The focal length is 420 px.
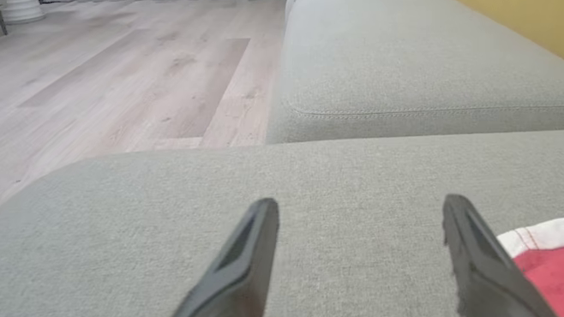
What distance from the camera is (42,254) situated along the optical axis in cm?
32.7

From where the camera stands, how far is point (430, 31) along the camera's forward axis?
844mm

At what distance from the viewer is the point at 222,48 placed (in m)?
2.247

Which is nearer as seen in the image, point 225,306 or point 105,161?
point 225,306

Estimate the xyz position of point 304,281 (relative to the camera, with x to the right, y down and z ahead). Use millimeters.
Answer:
(14, 76, 258)

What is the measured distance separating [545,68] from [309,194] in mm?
554

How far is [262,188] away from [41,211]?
187 mm

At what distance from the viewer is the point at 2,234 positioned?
0.364 metres

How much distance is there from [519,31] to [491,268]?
110.6 cm

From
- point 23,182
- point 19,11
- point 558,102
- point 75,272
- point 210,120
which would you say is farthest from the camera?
point 19,11

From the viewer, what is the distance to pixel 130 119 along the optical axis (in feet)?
4.918

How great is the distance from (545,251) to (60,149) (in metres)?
1.394

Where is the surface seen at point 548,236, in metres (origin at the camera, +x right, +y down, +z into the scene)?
(0.121, 0.036, 0.172)

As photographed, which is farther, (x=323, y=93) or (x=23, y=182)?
(x=23, y=182)

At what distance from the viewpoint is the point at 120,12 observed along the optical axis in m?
3.250

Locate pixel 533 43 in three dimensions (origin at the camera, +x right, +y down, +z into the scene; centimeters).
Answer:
(53.0, -24.8, 81.5)

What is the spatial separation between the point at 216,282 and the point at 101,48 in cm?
253.7

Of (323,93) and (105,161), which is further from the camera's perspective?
(323,93)

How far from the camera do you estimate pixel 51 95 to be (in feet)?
5.774

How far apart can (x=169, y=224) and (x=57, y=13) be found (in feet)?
11.723

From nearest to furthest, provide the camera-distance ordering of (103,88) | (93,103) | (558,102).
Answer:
(558,102), (93,103), (103,88)

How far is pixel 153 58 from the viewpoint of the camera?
2150 millimetres

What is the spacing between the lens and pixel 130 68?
6.611 feet
